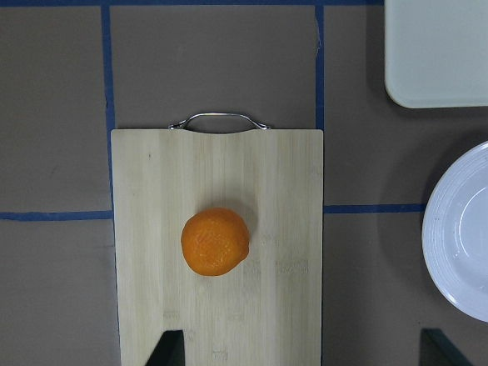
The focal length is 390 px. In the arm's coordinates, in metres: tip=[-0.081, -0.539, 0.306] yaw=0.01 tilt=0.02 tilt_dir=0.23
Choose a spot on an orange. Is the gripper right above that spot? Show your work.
Orange: pixel (215, 242)
Spot straight below the gripper: (273, 224)
Gap right in the picture ≈ -0.061 m
Gap up in the picture ≈ -0.005 m
Picture right, in the arm's axes = (cos(yaw), sin(yaw)) = (cos(0.01), sin(0.01)) = (1.000, 0.010)
Picture up, in the arm's axes = (-sin(yaw), cos(yaw)) = (-0.010, 1.000)
Move = gap right * picture right + gap up * picture up = -0.061 * (1.000, 0.010) + (-0.005) * (-0.010, 1.000) = (-0.061, -0.006) m
New position = tip + move = (-0.081, -0.539) + (-0.061, -0.006) = (-0.142, -0.545) m
Length of the move = sqrt((-0.061)^2 + (-0.006)^2) = 0.061 m
Lined up (within 0.02 m)? 0.061 >= 0.02, so no
